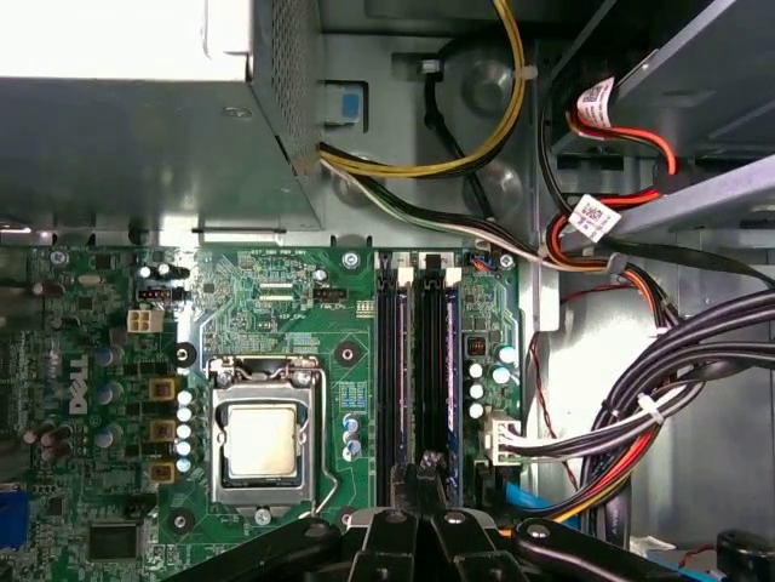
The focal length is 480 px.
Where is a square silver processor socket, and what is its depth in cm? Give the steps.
Location: (262, 433)
Opposite edges: (260, 404), (260, 478)
Size in the image = 478 − 404 = 74 px
Real size ≈ 3.3 cm
Distance = focal length × real size ÷ size in the image = 480 × 3.3 ÷ 74 = 21.4 cm
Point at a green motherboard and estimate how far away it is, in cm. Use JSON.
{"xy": [195, 394], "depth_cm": 21.6}
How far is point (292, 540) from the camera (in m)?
0.10
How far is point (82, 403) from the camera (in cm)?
21.5
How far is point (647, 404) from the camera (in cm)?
17.2
